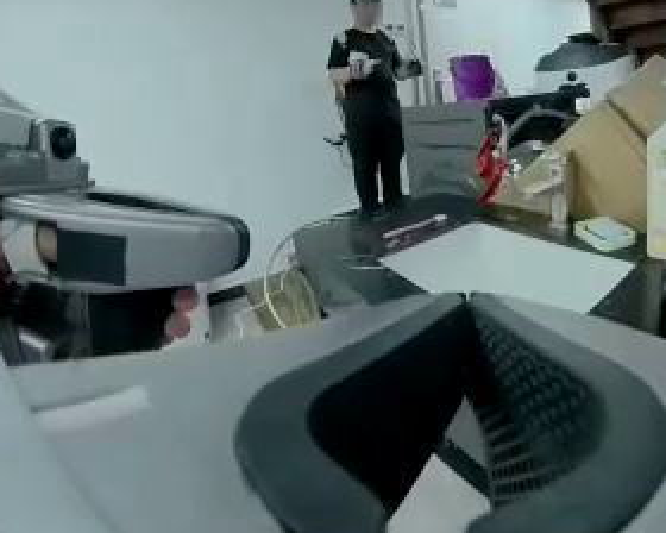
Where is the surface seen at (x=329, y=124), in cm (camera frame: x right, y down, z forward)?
(-6.7, -101.5, 258.9)

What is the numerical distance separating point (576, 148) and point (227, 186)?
90.45 inches

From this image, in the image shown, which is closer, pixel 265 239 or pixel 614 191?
pixel 614 191

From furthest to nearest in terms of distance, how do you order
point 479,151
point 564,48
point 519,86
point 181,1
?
point 519,86, point 181,1, point 564,48, point 479,151

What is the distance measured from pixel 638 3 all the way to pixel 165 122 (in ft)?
10.958

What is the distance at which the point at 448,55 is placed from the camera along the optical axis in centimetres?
266.8

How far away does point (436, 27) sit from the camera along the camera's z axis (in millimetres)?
2545

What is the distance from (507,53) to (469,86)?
8.200 feet

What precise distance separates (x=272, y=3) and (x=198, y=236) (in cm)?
269.2

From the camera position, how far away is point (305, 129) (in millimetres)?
2550

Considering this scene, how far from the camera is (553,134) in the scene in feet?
3.372

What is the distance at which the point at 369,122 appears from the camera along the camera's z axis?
2040 millimetres

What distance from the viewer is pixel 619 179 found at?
534 millimetres

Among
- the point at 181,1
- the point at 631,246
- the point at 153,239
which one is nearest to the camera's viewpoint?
the point at 153,239

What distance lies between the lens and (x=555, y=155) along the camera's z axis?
0.616 meters

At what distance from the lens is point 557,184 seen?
2.028 feet

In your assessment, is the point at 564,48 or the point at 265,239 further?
the point at 265,239

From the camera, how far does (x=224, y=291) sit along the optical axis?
259.8 cm

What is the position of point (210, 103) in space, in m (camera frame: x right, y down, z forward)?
(-0.863, -0.996, 2.313)

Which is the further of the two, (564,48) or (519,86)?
(519,86)

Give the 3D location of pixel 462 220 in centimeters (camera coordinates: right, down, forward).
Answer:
(32.0, -10.6, 87.8)

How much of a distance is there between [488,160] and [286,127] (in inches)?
75.16

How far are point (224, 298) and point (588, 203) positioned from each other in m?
2.355
